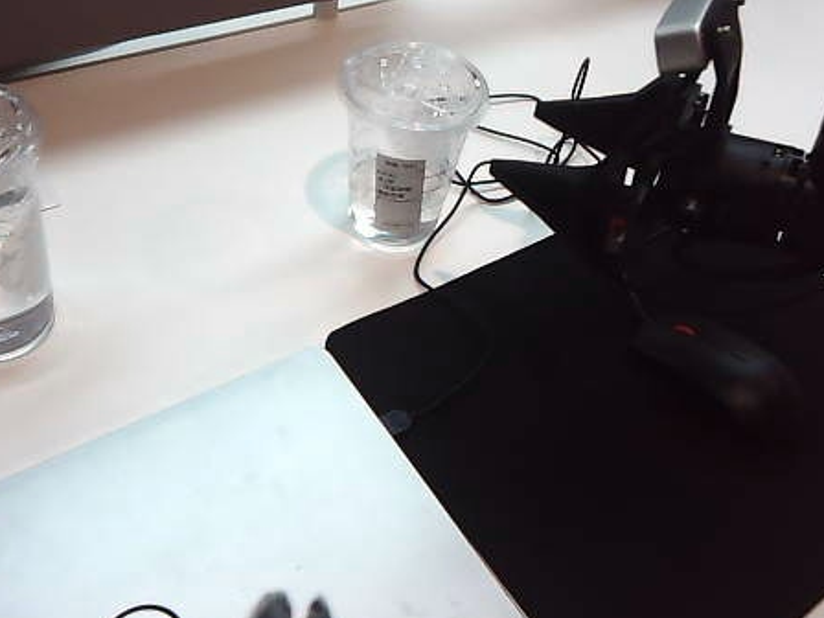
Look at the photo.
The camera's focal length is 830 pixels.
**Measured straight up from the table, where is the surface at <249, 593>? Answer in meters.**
0.018

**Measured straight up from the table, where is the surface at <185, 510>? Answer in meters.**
0.018

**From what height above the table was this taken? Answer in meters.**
0.420

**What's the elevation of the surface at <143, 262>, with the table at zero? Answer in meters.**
0.000

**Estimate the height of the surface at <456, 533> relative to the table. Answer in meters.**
0.018

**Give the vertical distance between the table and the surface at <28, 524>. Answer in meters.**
0.019

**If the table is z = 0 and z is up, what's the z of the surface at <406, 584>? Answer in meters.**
0.017

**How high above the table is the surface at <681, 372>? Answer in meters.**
0.018

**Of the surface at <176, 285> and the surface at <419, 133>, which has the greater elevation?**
surface at <419, 133>

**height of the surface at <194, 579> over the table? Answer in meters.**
0.018

